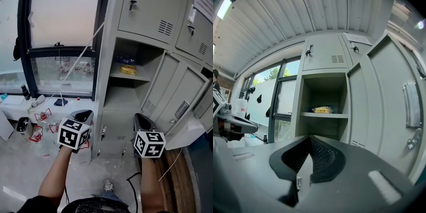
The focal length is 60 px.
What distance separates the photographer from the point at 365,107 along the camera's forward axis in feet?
0.640

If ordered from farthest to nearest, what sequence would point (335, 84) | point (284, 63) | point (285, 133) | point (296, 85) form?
point (284, 63)
point (285, 133)
point (335, 84)
point (296, 85)

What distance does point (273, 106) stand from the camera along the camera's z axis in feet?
3.576

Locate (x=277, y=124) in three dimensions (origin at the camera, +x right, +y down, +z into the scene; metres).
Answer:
(-0.867, 0.389, 1.120)

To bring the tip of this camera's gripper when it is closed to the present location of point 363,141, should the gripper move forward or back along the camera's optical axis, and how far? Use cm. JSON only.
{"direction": "forward", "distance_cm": 7.3}

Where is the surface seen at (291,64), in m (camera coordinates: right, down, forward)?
(-0.668, -1.058, 1.304)

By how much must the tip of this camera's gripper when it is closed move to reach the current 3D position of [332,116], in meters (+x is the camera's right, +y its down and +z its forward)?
(0.088, 0.000, 0.220)

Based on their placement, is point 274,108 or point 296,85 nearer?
point 296,85

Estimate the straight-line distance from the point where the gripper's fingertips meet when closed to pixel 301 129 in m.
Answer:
0.296

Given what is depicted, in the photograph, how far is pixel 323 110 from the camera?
1.141 feet

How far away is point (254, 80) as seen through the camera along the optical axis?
1501mm

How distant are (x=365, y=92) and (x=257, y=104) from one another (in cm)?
217.3

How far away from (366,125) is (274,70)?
211.7 centimetres

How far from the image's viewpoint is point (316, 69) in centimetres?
32.1

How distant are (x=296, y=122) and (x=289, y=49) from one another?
5.491ft

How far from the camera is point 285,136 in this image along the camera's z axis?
107.3 cm

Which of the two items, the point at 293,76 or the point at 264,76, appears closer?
the point at 293,76

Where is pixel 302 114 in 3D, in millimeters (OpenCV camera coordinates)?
(-96, 45, 350)

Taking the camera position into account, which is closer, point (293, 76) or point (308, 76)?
point (308, 76)

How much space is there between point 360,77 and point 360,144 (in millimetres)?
251

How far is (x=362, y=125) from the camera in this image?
0.668 ft

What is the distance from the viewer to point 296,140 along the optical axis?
0.084 meters

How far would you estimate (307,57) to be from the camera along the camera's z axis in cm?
34.6

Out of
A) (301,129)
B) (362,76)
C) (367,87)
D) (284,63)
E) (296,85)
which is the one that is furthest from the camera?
(284,63)

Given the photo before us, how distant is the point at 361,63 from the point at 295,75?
49.68 inches

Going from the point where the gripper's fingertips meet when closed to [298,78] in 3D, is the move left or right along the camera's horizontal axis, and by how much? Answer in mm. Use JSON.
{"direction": "left", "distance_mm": 96}

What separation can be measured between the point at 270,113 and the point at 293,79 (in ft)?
2.799
